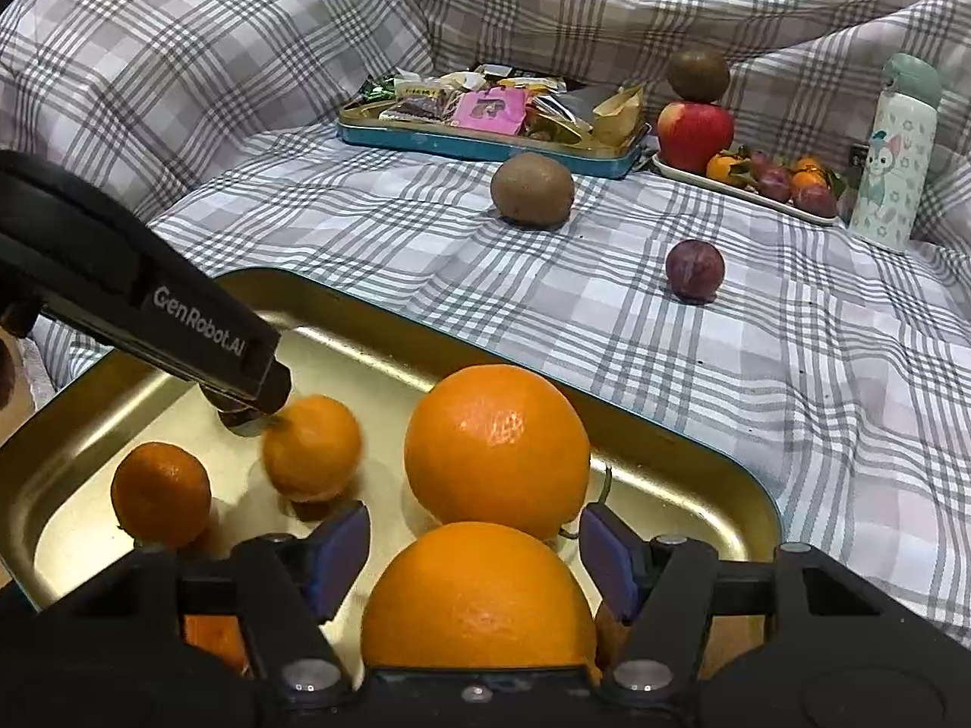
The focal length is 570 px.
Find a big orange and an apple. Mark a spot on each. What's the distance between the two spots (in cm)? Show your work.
Big orange: pixel (494, 447), depth ≈ 19.5 cm
Apple: pixel (692, 132), depth ≈ 47.2 cm
Difference across the image ≈ 31.8 cm
Depth difference = 47.2 − 19.5 = 27.7 cm
Distance = √(difference across the image² + depth difference²) = √(31.8² + 27.7²) = 42.2 cm
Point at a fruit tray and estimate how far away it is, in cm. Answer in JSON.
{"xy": [42, 499], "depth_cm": 20.3}
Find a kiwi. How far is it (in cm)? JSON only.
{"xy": [696, 74], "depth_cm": 45.0}
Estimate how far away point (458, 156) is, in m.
0.503
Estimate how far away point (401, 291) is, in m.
0.323
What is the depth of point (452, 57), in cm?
64.9
